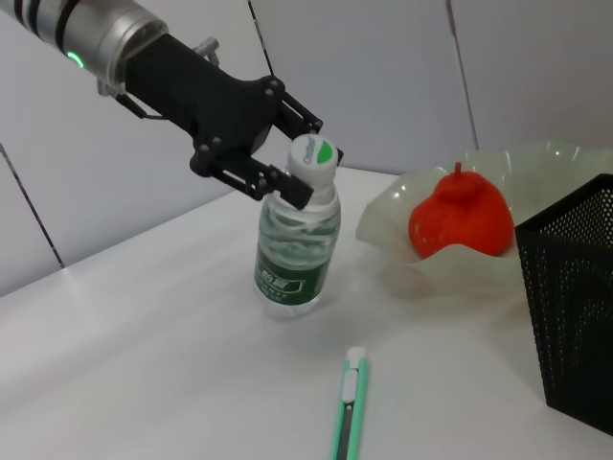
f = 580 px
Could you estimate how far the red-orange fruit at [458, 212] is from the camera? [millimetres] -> 474 mm
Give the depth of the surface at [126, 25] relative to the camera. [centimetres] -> 35.5 cm
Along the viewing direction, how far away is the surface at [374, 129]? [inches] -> 30.3 in
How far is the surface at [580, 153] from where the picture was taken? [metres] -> 0.510 m
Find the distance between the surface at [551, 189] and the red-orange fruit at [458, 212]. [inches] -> 4.3 in
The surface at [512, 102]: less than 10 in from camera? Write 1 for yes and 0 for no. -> 0
